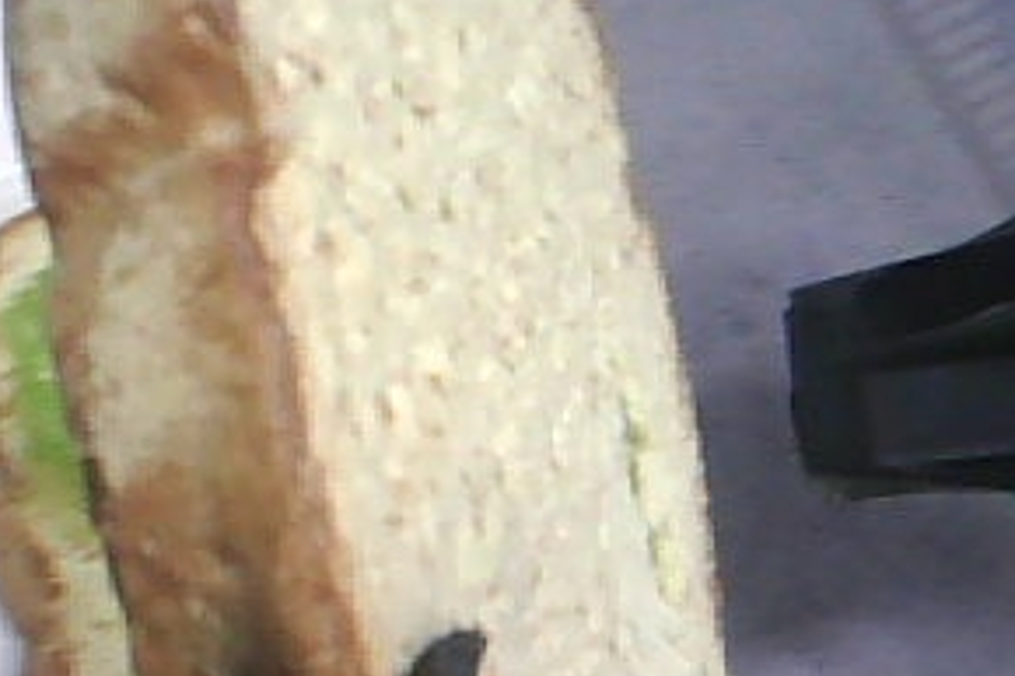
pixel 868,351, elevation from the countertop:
113 mm.
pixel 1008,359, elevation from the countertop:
133 mm.
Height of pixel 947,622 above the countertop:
0 mm.
